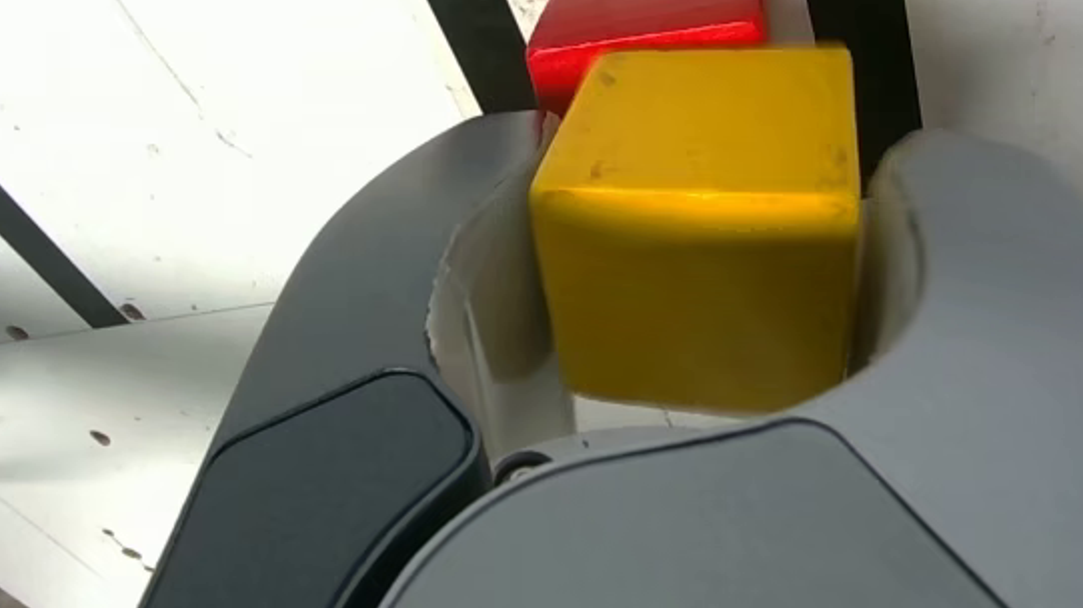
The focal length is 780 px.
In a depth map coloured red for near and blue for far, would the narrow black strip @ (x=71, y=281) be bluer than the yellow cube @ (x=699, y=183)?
Yes.
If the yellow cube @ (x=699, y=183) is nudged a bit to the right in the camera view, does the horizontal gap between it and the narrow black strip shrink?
No.
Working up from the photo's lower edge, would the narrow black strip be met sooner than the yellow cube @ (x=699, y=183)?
Yes.
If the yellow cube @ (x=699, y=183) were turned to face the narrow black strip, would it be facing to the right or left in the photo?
Left.
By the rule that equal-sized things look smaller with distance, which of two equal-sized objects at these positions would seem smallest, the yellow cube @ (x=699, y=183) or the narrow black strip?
The narrow black strip.
